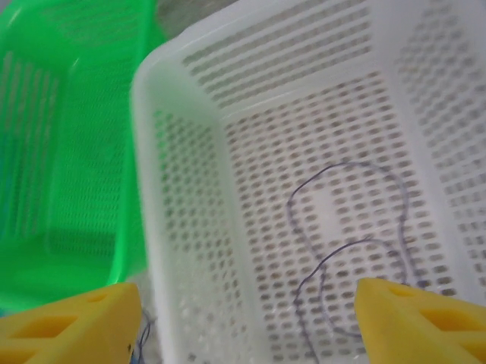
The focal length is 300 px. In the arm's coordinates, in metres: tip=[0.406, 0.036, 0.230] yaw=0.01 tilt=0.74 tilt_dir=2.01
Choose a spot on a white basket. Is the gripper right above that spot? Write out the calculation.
White basket: pixel (274, 91)
Going straight down, the gripper lands at: (324, 261)
Error right in the image ≈ -0.036 m
Error up in the image ≈ 0.178 m
Image right, in the arm's axes = (cos(yaw), sin(yaw)) = (cos(0.01), sin(0.01)) = (1.000, 0.010)
Image up, in the arm's axes = (-sin(yaw), cos(yaw)) = (-0.010, 1.000)
Move = error right × image right + error up × image up = -0.036 × (1.000, 0.010) + 0.178 × (-0.010, 1.000) = (-0.038, 0.178) m
New position = tip + move = (0.406, 0.036) + (-0.038, 0.178) = (0.368, 0.214) m
Distance to move = √((-0.038)² + 0.178²) = 0.182 m
Lined up (within 0.02 m)? 0.182 ≥ 0.02, so no
